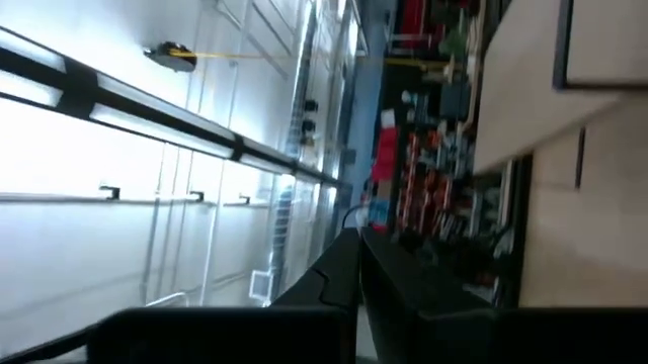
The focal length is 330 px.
is point column 404, row 98 nearer to camera compared to point column 285, row 40
[a] No [b] Yes
[a]
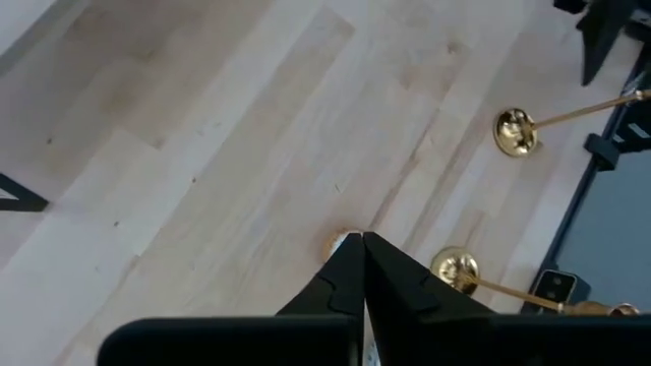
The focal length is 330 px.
is point column 513, row 138 nearer to camera compared to point column 285, row 94
[a] No [b] Yes
[a]
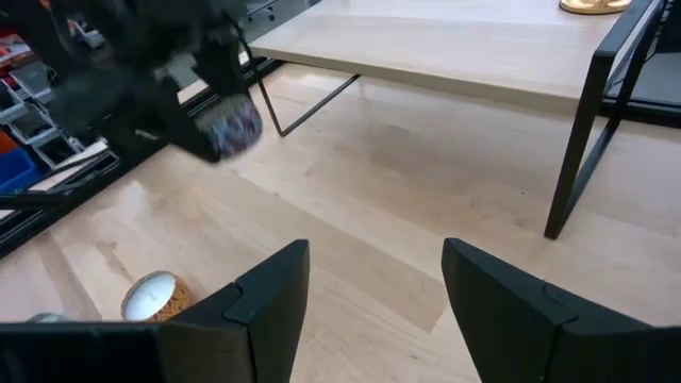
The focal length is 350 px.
is point column 315, row 261 nearer to camera compared to point column 294, row 320
[a] Yes [b] No
[b]
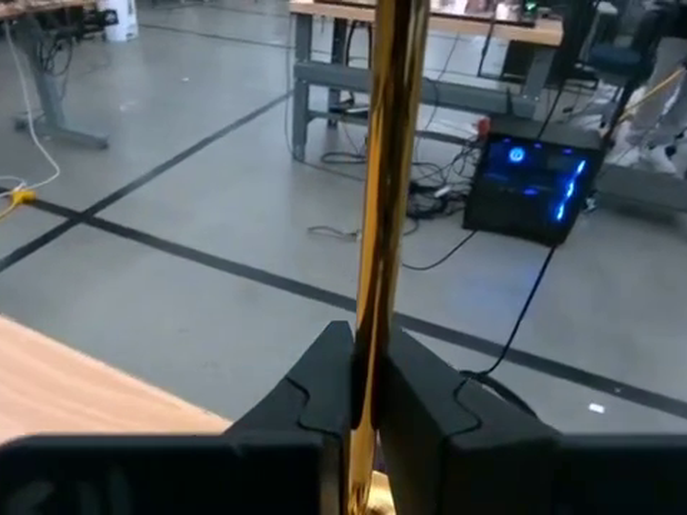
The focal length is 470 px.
is point column 242, row 331 nearer to camera compared to point column 481, row 243
[a] No [b] Yes
[b]
